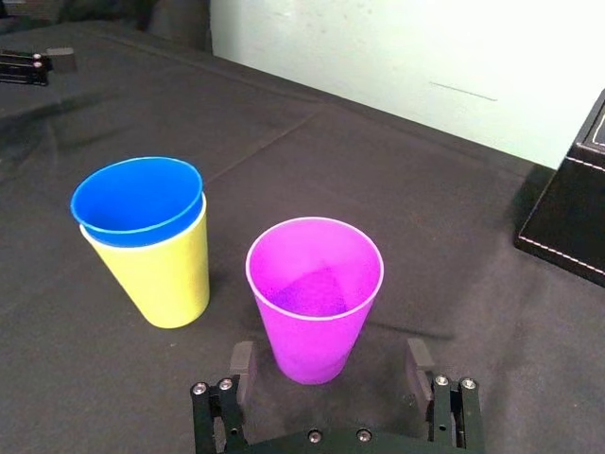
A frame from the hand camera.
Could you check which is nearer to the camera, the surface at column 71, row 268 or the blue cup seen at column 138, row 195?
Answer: the blue cup seen at column 138, row 195
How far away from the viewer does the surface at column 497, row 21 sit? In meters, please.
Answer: about 0.579 m
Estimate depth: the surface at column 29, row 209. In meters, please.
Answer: about 0.320 m
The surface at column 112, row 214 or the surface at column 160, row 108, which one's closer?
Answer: the surface at column 112, row 214
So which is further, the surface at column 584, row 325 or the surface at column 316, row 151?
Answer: the surface at column 316, row 151
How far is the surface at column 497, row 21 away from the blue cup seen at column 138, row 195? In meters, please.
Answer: about 0.620 m
